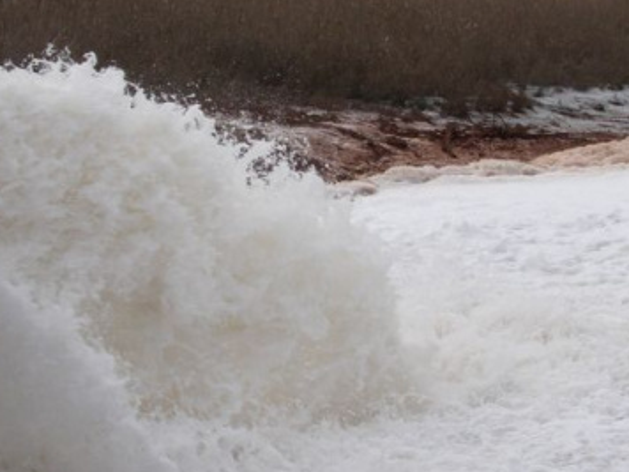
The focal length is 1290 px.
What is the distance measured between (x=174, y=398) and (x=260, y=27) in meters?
11.0

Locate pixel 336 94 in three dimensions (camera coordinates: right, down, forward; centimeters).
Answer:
(25, -161, 1465)

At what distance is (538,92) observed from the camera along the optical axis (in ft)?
54.3

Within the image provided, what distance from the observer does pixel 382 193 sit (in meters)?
9.75

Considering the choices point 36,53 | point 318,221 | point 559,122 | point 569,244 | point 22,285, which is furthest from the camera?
point 559,122

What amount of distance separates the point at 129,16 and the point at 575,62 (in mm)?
6502

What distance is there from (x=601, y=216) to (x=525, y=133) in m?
6.48

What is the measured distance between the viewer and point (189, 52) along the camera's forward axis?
47.3 feet

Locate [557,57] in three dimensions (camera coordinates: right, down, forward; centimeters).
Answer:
(337, -247, 1777)

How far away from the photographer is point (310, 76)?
14.8 m

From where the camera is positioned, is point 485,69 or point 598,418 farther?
point 485,69

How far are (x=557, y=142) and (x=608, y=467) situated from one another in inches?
381

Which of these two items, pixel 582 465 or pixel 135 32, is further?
pixel 135 32

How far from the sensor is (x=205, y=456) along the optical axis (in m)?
4.33

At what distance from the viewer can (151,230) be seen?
4.71 metres

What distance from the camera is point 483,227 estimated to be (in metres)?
8.08

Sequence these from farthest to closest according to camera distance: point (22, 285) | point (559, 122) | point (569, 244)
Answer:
point (559, 122), point (569, 244), point (22, 285)

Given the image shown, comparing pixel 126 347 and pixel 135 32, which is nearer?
pixel 126 347

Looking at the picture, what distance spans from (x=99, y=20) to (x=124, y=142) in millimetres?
10098

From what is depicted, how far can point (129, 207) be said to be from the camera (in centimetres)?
468

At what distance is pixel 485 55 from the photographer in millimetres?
16432

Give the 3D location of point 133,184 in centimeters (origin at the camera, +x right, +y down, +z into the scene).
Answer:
(-66, -19, 469)

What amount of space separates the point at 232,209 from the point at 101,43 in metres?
9.29
